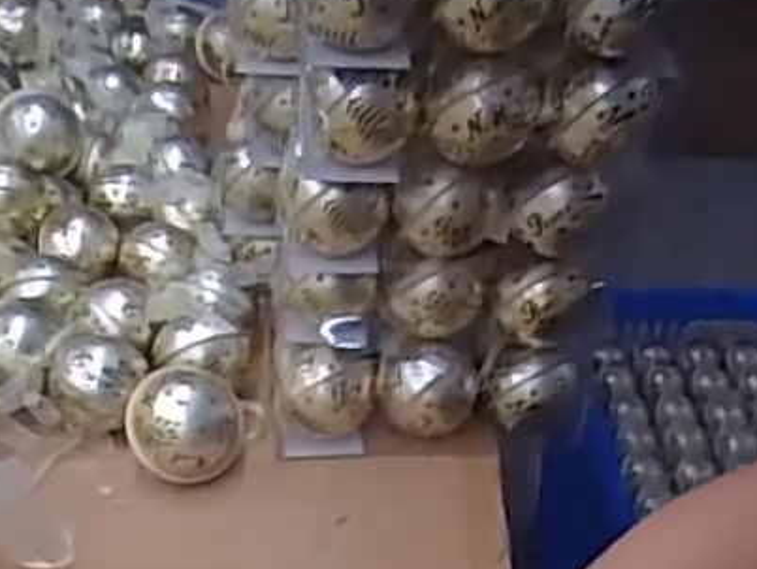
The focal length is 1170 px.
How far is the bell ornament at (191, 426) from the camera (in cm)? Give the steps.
Edge pixels: (124, 417), (260, 417)
Real size ≈ 7.3 cm
Size in pixels = 260 - 124 = 136 px
Distance from the camera = focal length · real size / size in pixels = 1170 · 7.3 / 136 = 62.8 cm
